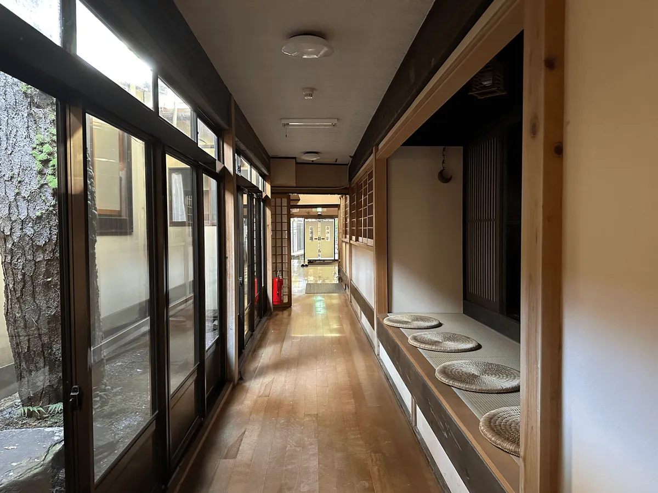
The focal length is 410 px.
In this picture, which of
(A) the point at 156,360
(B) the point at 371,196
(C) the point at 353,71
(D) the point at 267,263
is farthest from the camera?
(D) the point at 267,263

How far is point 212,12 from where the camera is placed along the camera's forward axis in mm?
2154

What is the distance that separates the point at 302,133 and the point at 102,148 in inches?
140

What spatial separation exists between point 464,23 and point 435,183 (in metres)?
2.68

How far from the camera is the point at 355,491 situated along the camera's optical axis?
2.18 metres

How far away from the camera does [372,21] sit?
2273mm

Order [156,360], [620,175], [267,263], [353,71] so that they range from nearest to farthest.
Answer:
[620,175], [156,360], [353,71], [267,263]

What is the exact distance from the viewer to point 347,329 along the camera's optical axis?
5.82 m

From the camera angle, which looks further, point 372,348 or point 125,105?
point 372,348

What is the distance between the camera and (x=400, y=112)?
2895 mm

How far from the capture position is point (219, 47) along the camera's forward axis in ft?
8.46

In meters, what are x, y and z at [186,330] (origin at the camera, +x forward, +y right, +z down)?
(2.73, -0.95, 0.56)

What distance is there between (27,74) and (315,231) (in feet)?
63.8

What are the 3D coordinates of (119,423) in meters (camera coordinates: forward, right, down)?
(1.77, -0.91, 0.76)

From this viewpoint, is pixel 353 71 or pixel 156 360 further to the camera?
pixel 353 71

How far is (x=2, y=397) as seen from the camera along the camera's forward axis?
1044 mm

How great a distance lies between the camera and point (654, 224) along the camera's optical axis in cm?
78

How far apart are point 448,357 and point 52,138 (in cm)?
242

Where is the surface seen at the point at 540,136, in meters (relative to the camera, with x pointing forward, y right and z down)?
(1.04, 0.54, -0.28)

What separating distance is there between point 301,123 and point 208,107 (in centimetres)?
173

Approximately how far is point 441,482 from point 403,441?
0.50m

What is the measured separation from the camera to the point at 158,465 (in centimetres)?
213

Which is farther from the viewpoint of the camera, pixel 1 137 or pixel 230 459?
pixel 230 459
